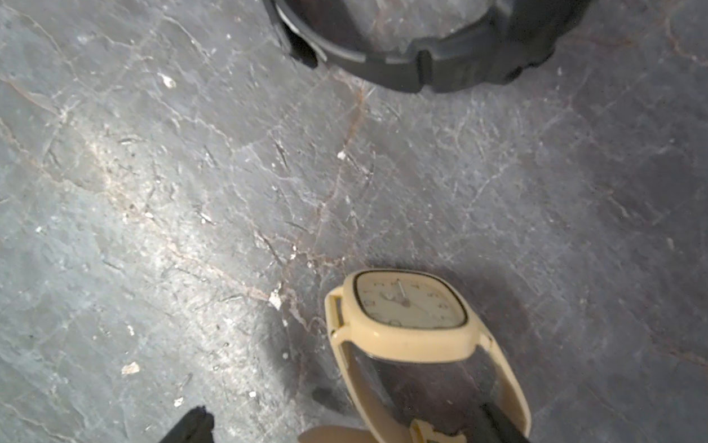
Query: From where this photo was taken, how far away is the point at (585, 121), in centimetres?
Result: 11.6 centimetres
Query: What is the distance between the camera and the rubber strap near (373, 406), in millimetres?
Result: 108 millimetres
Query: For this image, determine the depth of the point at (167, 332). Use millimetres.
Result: 123 millimetres
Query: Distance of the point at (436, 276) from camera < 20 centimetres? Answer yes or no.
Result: Yes
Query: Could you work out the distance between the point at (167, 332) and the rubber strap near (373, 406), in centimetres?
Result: 7.1 centimetres
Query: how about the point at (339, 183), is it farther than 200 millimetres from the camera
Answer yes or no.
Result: No
